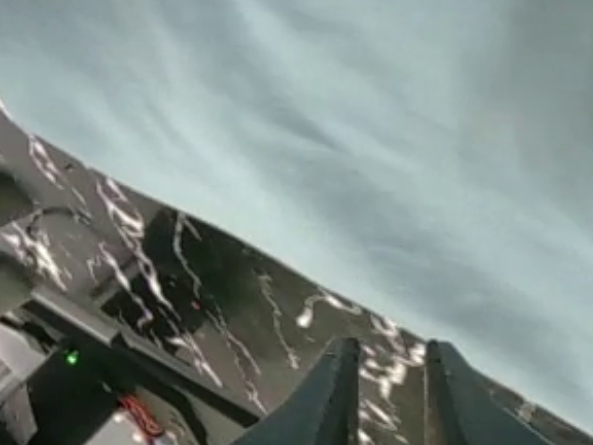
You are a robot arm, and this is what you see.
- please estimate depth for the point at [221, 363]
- Looks like 43.7 cm.
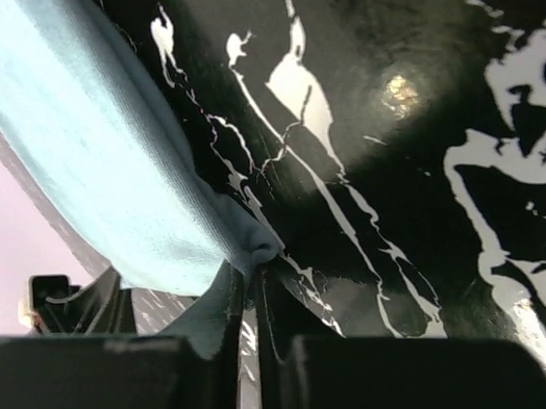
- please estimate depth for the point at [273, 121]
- Looks like 9.9 cm.
